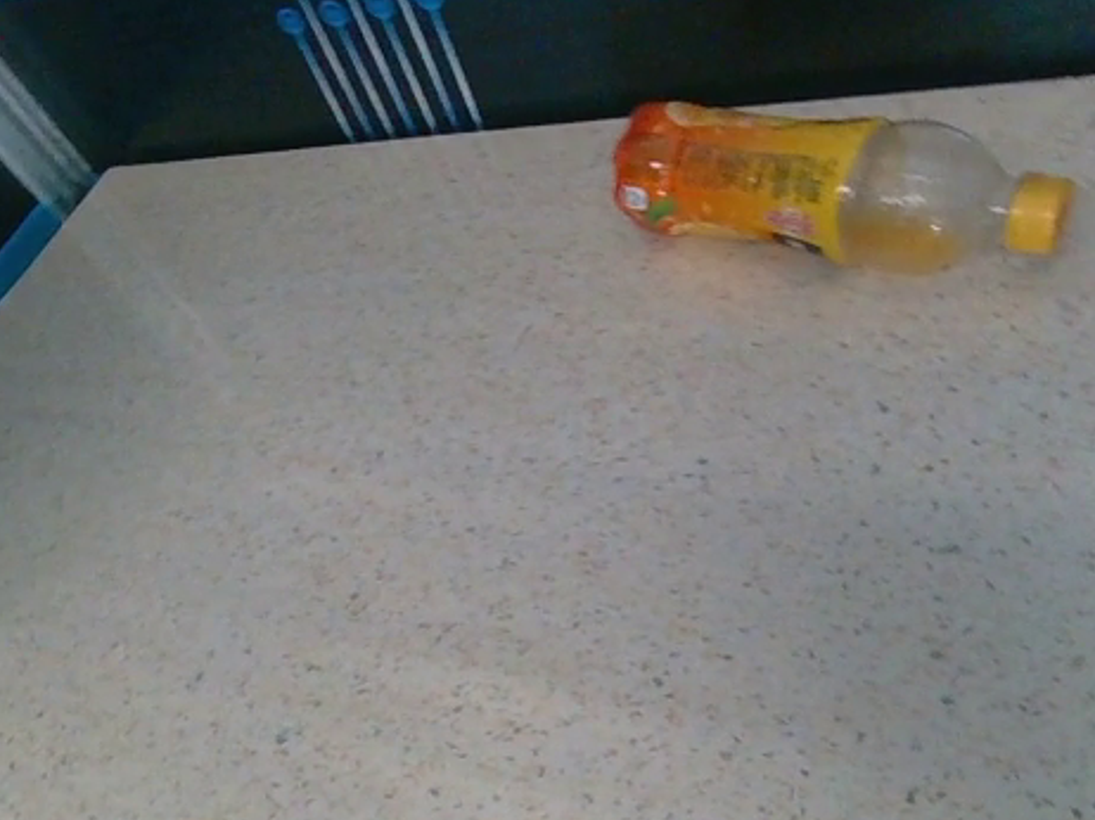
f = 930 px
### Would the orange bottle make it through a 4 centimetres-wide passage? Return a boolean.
false

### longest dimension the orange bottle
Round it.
about 20 centimetres

